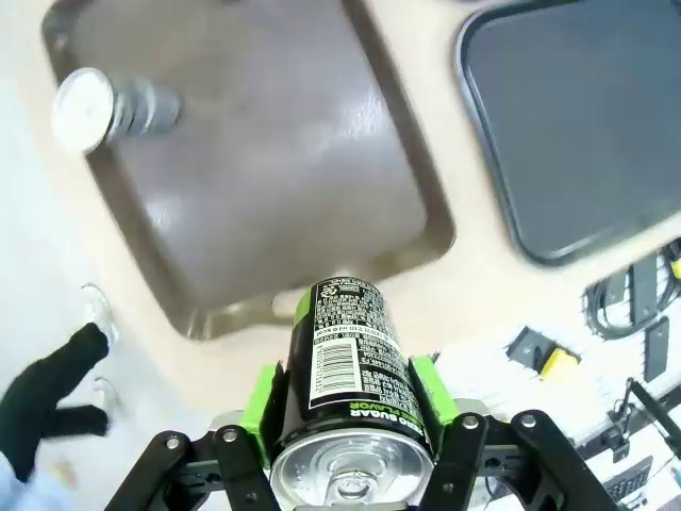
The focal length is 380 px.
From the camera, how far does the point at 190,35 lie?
268 mm

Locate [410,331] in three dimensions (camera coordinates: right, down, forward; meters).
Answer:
(0.065, 0.059, 0.391)

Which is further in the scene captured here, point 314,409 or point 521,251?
point 521,251

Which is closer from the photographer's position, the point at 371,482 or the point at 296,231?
the point at 371,482

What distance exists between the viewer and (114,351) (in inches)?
15.65

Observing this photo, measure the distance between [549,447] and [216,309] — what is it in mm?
345

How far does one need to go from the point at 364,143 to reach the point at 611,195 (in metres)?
0.265

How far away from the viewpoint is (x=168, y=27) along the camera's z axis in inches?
10.36

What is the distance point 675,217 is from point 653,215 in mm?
41

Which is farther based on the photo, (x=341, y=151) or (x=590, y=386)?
(x=590, y=386)

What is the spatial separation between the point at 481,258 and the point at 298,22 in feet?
0.895

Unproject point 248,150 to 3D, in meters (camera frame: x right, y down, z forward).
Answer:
(-0.086, -0.107, 0.313)

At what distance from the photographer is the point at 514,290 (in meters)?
0.374

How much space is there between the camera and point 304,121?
30.4cm

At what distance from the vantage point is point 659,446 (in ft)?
2.151

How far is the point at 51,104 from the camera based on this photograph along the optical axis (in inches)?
11.02

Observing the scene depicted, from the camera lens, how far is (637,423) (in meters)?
0.667

